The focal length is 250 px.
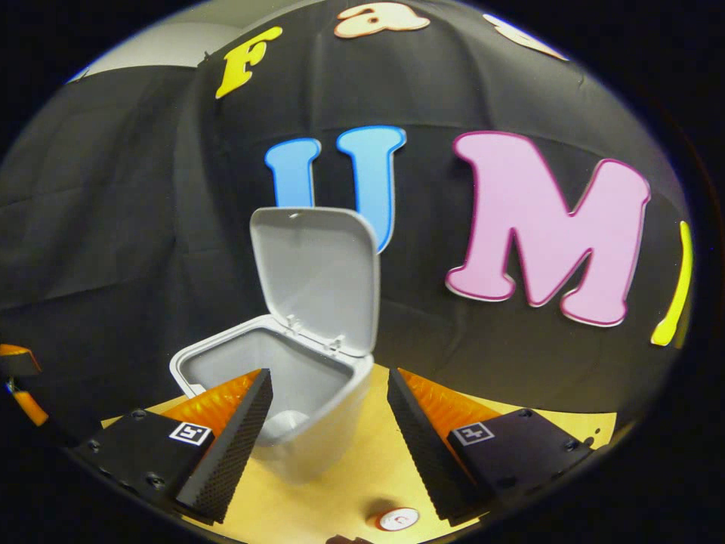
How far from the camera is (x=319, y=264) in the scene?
0.348m

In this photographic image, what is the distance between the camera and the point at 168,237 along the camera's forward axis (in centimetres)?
68.9

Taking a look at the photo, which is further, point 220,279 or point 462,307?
point 220,279

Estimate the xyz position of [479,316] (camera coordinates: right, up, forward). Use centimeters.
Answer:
(25.7, -10.4, 47.7)

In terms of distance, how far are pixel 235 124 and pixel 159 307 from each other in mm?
847

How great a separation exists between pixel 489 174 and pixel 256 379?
1.577 feet

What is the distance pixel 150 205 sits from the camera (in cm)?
63.5

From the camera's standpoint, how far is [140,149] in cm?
54.2

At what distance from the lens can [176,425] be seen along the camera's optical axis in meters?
0.054

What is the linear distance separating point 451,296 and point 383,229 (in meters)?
0.226

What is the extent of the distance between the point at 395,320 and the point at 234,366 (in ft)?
1.317

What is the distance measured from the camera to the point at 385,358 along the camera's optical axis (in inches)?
26.26

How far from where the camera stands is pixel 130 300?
0.604 metres

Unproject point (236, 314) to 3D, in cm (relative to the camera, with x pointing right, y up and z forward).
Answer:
(-45.9, -18.0, 79.8)

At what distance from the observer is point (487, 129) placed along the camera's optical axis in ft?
1.111

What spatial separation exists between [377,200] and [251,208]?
1.290ft

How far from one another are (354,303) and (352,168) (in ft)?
1.247

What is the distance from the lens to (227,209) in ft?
2.192

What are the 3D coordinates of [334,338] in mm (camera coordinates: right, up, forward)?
(-40, -114, 352)

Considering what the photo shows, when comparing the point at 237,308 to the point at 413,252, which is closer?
the point at 413,252

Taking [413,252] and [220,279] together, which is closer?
[413,252]

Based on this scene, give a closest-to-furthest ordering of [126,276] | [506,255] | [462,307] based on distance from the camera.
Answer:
1. [506,255]
2. [462,307]
3. [126,276]

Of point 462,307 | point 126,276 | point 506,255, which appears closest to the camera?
point 506,255
